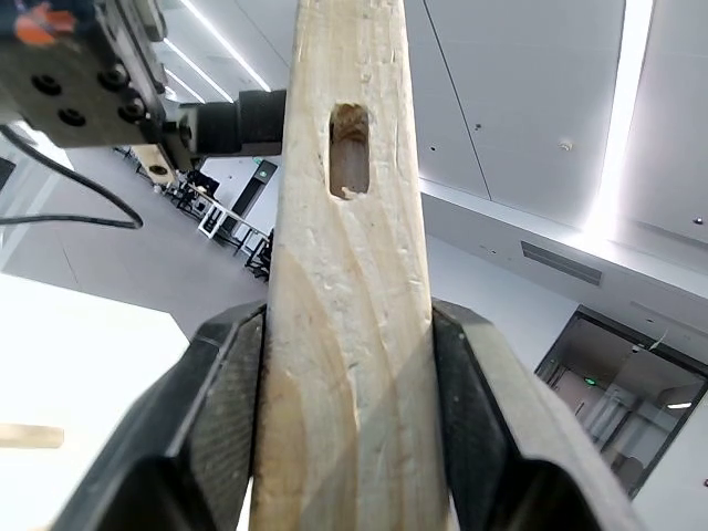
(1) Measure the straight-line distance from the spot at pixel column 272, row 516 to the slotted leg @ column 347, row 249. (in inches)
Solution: 2.4 inches.
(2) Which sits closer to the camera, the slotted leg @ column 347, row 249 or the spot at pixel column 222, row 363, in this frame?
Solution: The spot at pixel column 222, row 363.
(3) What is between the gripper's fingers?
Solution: A piece of wood is between the gripper's fingers.
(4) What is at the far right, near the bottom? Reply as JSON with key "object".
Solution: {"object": "dark-framed glass door or window"}
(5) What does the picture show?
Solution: A gripper holds a pale wooden piece with a slot in it, in a bright room with strip lights on the ceiling, seen at a tilt.
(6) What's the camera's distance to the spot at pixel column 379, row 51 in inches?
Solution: 4.3 inches.
